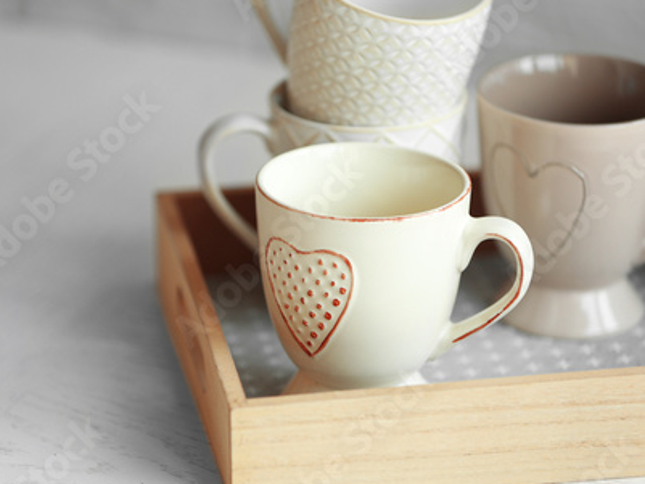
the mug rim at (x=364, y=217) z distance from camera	0.761 metres
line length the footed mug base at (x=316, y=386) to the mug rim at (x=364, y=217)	0.080 metres
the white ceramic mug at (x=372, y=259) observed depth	0.726 metres
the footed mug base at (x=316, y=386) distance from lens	0.781 metres
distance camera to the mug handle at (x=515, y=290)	0.754 metres
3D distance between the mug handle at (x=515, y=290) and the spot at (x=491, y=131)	0.113 metres
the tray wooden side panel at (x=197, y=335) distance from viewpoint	0.801 metres
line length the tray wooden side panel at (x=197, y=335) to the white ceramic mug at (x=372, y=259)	0.112 metres
